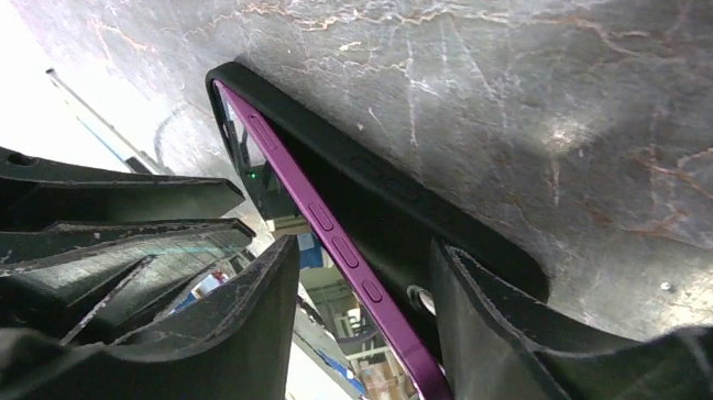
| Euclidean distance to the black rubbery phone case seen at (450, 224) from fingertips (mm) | 29 |
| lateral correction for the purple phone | right |
